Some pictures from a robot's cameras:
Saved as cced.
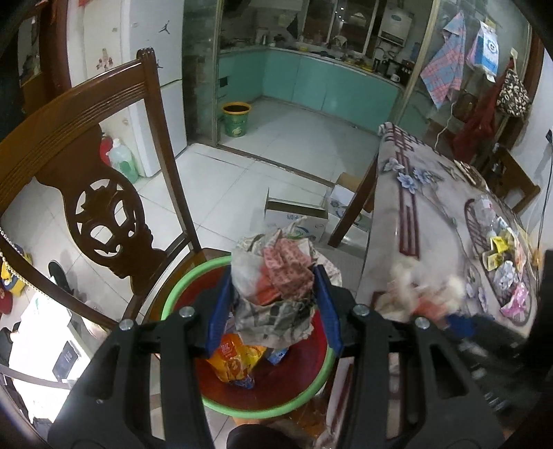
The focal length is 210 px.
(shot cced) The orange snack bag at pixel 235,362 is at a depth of 0.32 meters.
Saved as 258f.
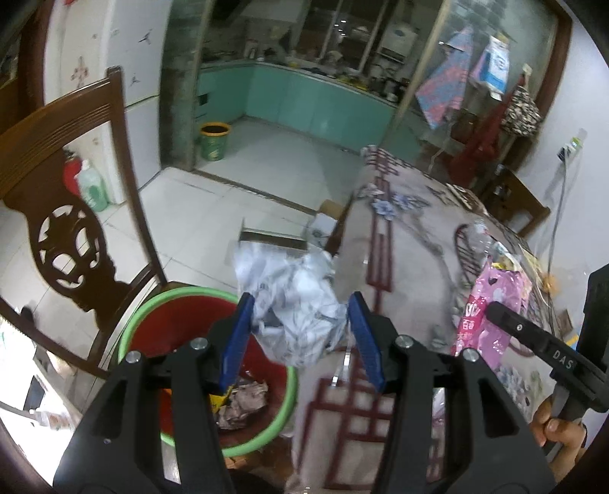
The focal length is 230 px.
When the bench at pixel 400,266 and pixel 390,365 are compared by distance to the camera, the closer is pixel 390,365.
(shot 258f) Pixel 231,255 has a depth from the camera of 1.19 meters.
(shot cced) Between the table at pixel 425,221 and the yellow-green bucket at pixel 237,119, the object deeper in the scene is the yellow-green bucket.
